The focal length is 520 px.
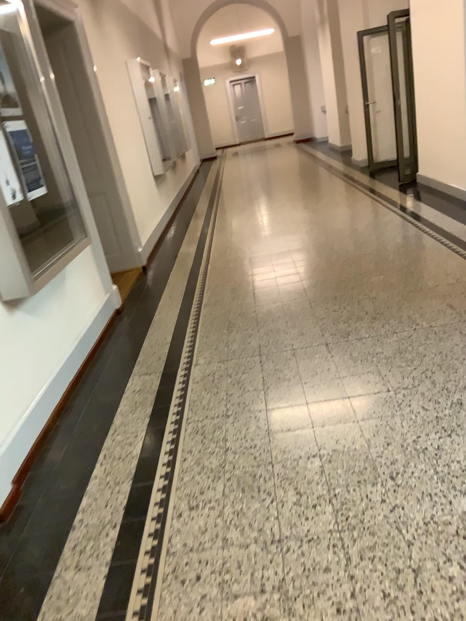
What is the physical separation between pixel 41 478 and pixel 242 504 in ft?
3.23

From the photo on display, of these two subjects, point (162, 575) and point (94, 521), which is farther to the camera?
point (94, 521)

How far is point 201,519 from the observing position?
193cm

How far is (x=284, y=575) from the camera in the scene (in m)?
1.65

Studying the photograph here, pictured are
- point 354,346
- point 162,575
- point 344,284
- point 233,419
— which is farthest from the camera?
point 344,284

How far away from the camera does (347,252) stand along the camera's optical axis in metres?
4.67

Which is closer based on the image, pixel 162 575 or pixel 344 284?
pixel 162 575

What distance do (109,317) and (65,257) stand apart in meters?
1.21

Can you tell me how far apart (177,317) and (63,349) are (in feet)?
3.54

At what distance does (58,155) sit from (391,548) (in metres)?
2.88

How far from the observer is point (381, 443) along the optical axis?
215 cm

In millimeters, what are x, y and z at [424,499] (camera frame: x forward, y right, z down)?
(1829, 674, 675)

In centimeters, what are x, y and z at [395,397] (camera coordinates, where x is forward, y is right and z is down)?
(244, 76, 42)

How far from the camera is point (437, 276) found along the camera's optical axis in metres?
3.76

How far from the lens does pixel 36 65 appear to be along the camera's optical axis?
310 centimetres

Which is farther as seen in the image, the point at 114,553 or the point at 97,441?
the point at 97,441

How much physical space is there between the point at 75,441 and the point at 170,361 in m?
0.85

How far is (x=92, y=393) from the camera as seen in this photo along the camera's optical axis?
3045mm

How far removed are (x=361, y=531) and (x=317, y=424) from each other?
0.65m

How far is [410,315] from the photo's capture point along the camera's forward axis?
3.22 meters

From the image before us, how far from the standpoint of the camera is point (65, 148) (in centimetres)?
338

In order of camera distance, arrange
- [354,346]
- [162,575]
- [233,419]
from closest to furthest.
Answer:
[162,575] → [233,419] → [354,346]

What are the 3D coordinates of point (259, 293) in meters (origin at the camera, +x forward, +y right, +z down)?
(4.06, 0.20, -0.12)
